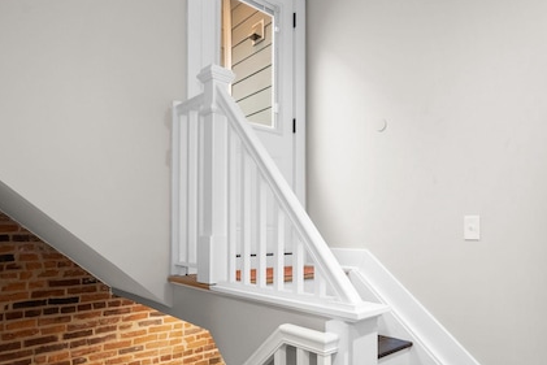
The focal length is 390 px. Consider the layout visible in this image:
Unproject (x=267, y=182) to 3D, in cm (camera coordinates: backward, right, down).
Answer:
(-159, -2, 0)

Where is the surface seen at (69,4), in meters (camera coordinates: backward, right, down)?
(-1.98, -0.92, -0.80)

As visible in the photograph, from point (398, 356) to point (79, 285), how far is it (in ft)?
7.69

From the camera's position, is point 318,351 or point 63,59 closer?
point 318,351

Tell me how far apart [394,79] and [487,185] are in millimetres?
910

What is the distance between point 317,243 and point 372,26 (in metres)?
1.89

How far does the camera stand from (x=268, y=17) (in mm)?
3071

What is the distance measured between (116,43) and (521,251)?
225cm

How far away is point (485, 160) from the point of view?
198cm

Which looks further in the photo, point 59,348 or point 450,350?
point 59,348

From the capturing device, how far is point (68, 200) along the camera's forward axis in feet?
6.17

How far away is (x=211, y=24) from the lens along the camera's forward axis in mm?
2592

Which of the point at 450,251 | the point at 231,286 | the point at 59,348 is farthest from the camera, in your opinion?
the point at 59,348

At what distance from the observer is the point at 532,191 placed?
1792mm

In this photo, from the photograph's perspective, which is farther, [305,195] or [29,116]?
[305,195]

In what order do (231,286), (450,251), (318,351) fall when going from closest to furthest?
(318,351), (231,286), (450,251)

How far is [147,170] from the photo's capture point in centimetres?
214

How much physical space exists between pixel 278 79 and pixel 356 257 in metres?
1.45

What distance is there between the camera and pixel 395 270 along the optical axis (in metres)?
2.33

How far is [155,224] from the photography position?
7.01 feet

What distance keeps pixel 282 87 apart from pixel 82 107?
1491mm

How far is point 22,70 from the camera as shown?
5.99 ft

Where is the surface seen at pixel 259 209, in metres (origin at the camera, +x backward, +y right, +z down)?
(-1.63, -0.05, 0.12)
